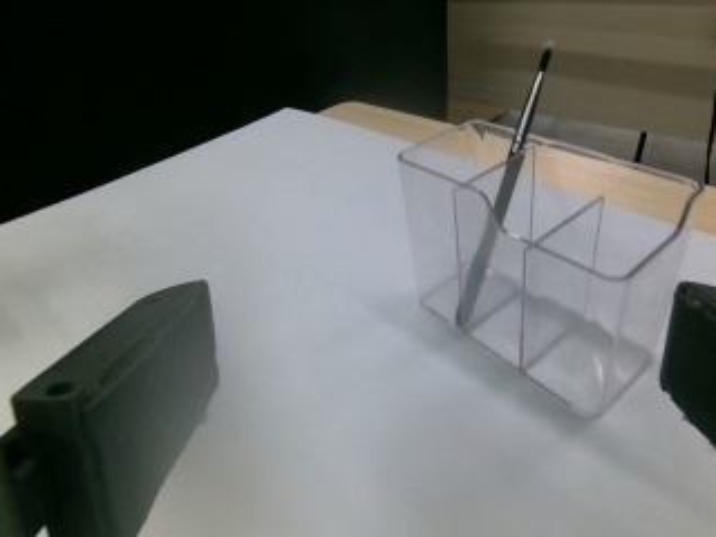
deeper object, point (576, 213) vs point (325, 421): Point (325, 421)
distance camera to point (459, 432): 23 centimeters
point (466, 421) distance from viewpoint: 23 centimeters
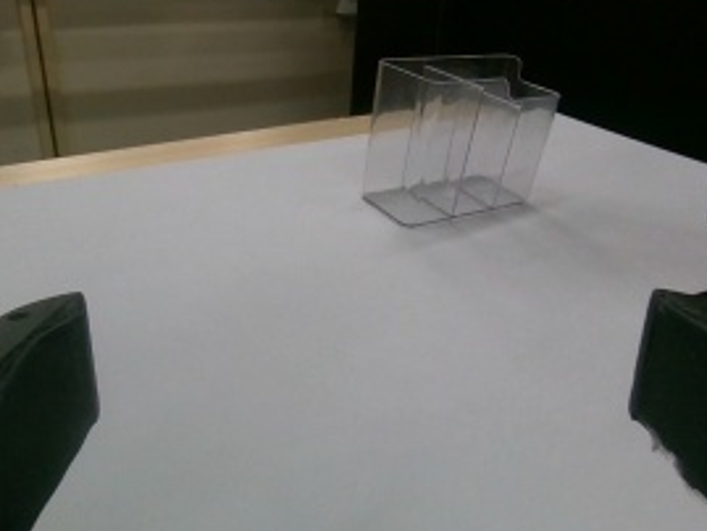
deeper object, point (477, 474) vs point (169, 337): Point (169, 337)
distance camera to point (185, 311): 29 centimeters
point (32, 24) distance from viewpoint: 122 centimeters
